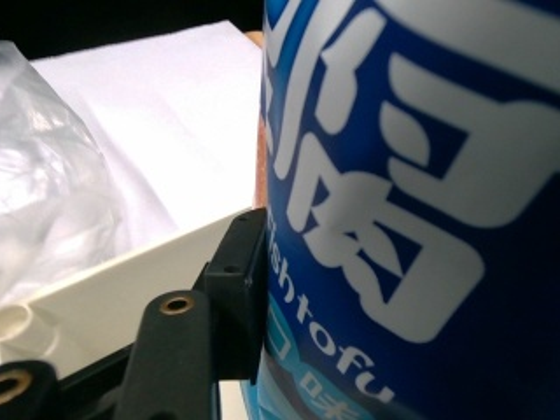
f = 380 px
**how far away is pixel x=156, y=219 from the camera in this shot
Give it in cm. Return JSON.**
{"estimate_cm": 32.9}

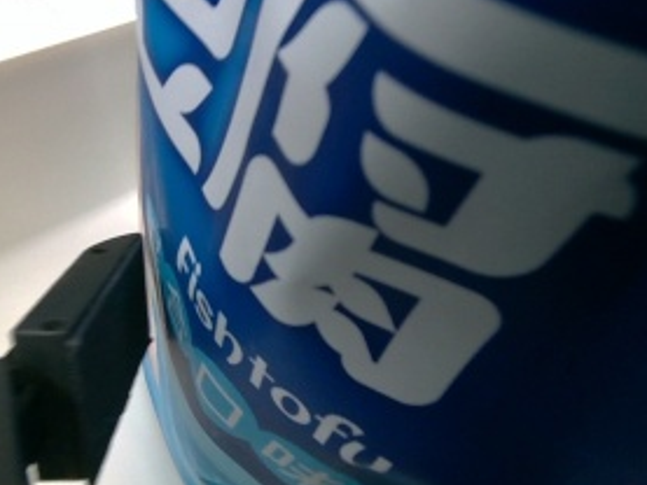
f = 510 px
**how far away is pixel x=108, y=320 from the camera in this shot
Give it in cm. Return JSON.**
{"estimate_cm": 7.6}

